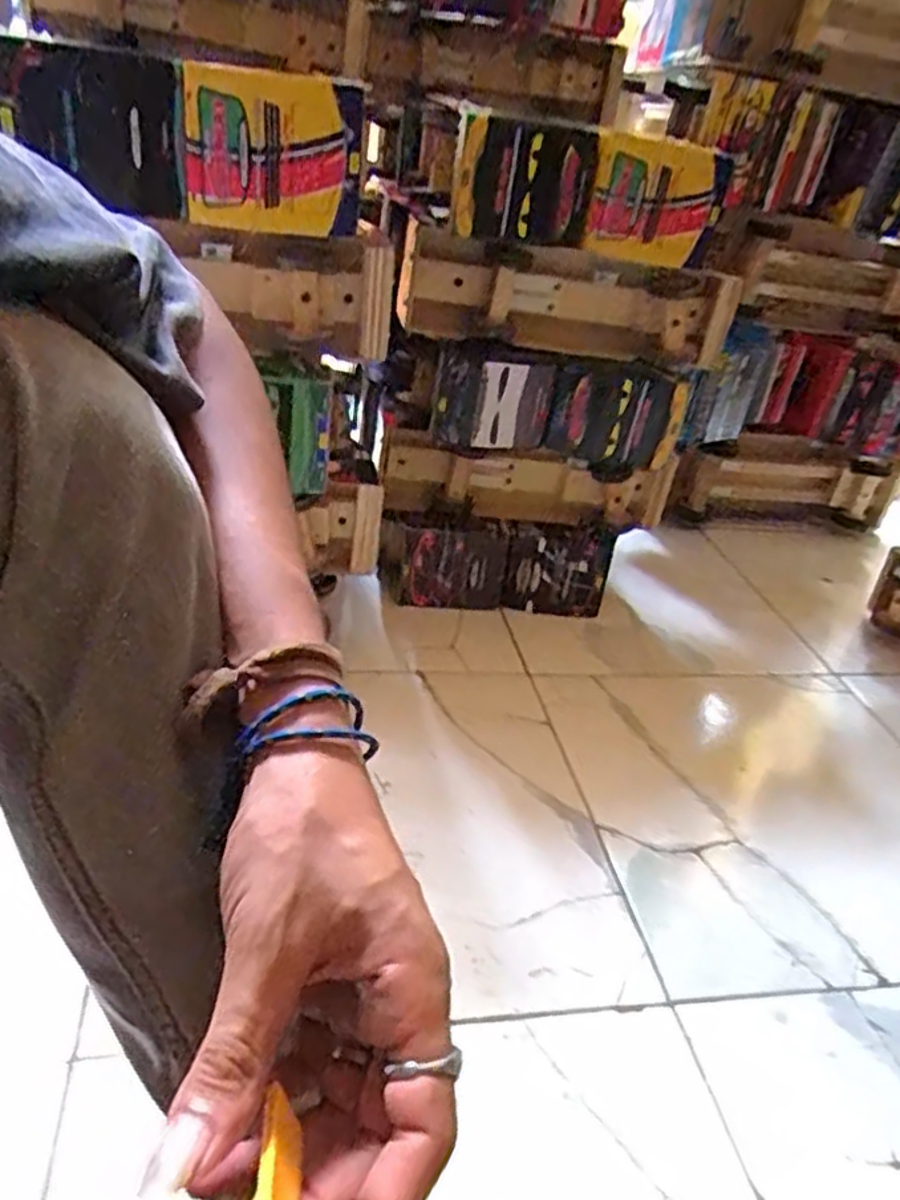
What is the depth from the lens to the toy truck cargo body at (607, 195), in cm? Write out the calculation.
Edges: (451, 165), (720, 213)
Real span across the view ≈ 27.5 cm
Span in the image = √((720 − 451)² + (213 − 165)²) = 273 px
Focal length ≈ 810 px
Distance = focal length × real span ÷ span in the image = 810 × 27.5 ÷ 273 = 81.6 cm
